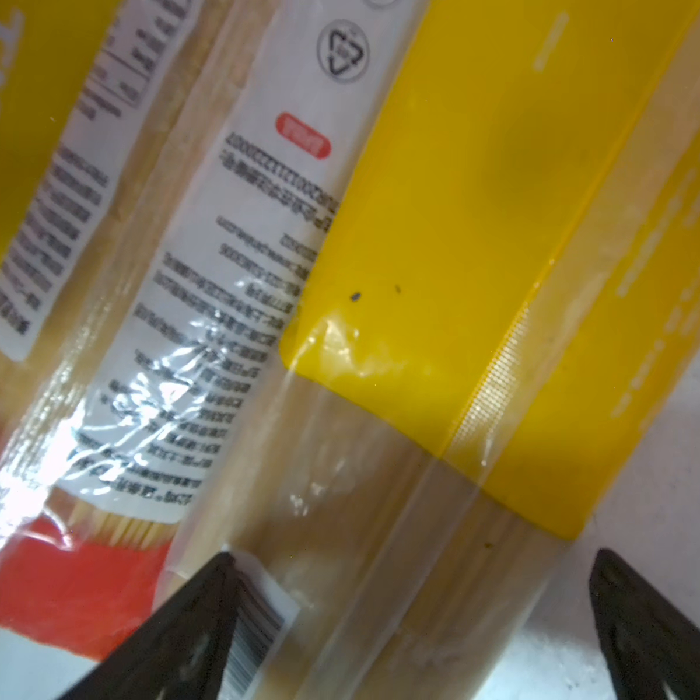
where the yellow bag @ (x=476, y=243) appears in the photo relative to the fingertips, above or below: above
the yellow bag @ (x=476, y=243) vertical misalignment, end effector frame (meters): up by 0.07
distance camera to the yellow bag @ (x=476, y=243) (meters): 0.07
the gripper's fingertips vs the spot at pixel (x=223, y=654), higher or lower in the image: higher
